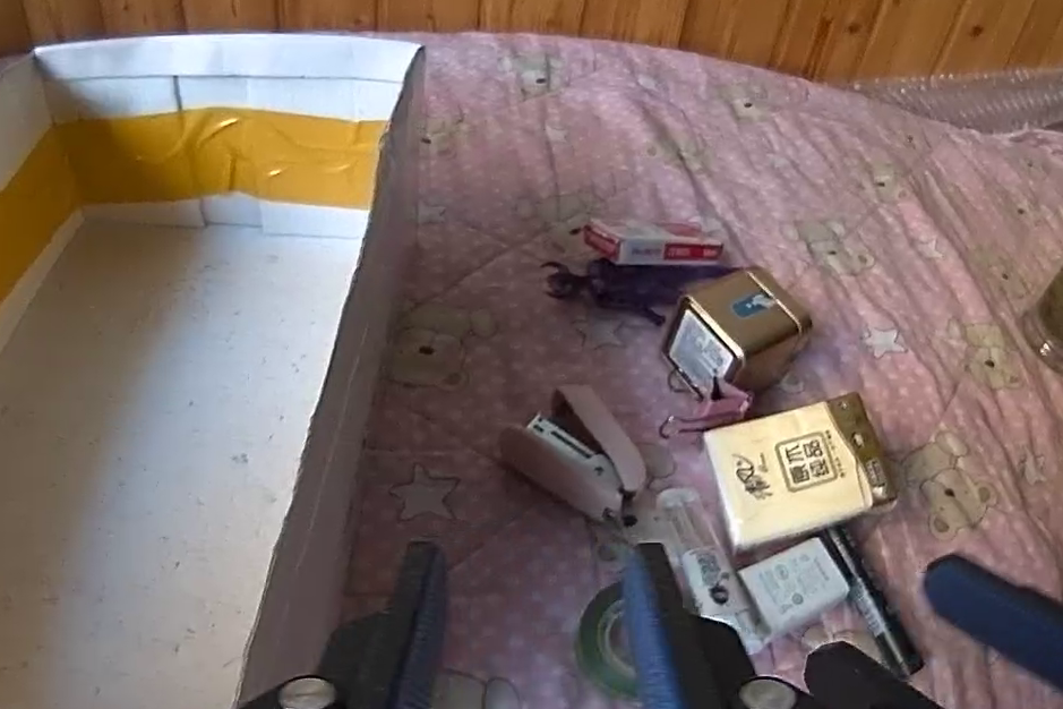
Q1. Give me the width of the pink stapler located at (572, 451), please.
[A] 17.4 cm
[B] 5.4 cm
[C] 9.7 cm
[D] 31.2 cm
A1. [B]

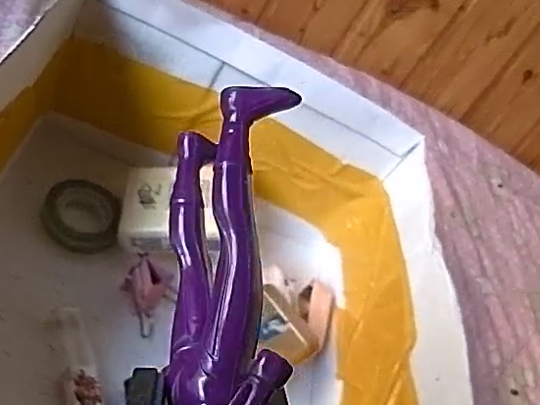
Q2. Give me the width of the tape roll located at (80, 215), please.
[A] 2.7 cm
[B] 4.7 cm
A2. [B]

